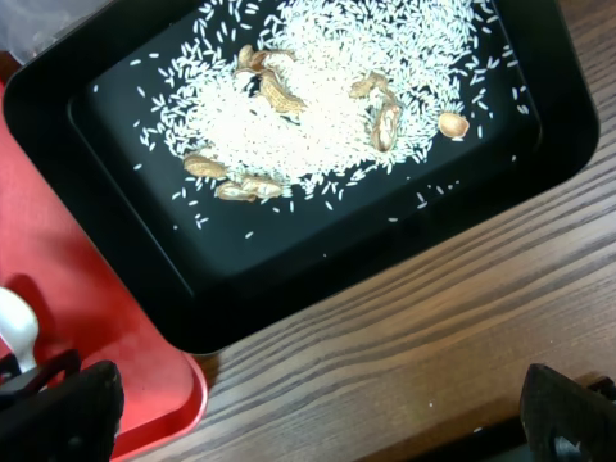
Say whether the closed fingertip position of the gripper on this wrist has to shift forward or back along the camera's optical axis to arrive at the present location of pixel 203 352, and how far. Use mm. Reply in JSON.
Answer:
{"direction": "forward", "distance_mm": 160}

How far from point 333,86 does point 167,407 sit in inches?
10.40

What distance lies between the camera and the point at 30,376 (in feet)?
0.823

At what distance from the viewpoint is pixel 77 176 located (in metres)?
0.249

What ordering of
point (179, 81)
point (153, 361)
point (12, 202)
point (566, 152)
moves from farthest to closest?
point (153, 361) → point (12, 202) → point (179, 81) → point (566, 152)

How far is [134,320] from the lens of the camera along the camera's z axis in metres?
0.300

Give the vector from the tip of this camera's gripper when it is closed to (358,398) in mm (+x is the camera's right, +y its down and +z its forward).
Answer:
(35, 91, 215)

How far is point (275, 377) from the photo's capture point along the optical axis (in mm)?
310

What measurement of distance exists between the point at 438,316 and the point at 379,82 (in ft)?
0.522

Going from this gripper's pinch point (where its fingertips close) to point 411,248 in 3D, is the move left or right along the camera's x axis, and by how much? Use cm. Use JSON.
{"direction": "right", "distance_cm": 5.7}

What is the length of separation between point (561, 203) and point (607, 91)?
6.8 cm

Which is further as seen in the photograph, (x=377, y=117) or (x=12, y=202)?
(x=12, y=202)

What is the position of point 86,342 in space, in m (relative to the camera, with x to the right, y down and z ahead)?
(-0.162, 0.081, 0.309)

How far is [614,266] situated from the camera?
264 millimetres

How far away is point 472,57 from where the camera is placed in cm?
22.9

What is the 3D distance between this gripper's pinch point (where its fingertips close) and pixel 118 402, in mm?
46

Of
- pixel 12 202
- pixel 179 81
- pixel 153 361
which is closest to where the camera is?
pixel 179 81

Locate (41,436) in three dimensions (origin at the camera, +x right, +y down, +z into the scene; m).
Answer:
(-0.044, 0.034, 0.070)

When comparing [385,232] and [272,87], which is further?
[385,232]

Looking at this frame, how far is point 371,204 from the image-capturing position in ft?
0.855

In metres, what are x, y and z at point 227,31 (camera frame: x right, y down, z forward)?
(-0.045, -0.113, 0.235)

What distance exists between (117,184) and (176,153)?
4.5 cm

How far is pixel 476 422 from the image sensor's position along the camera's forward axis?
0.310m

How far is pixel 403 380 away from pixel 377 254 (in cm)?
11.0

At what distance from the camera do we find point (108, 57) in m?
0.237

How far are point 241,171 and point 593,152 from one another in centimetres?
19.2

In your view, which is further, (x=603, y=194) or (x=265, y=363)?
(x=265, y=363)
